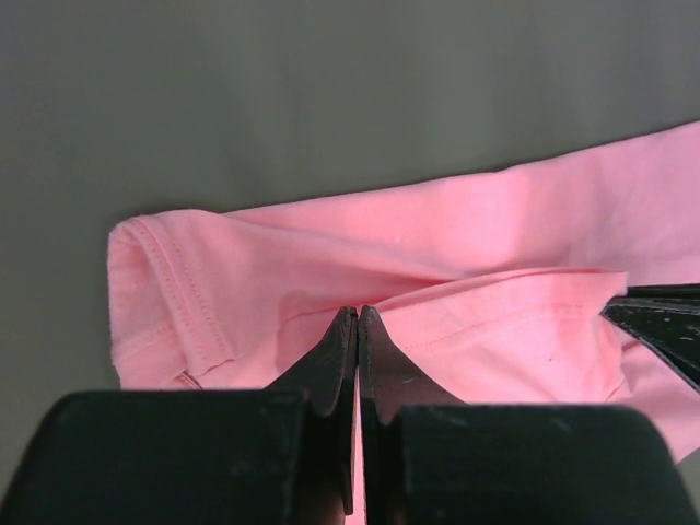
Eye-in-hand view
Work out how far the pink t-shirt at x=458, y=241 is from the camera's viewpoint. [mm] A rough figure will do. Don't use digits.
two hundred eight millimetres
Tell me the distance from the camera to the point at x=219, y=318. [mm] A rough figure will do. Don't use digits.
one hundred fifty-eight millimetres
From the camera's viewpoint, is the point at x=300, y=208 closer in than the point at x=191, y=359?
no
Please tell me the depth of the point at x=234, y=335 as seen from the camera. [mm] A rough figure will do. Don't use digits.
one hundred sixty-two millimetres
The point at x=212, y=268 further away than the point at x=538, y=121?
no
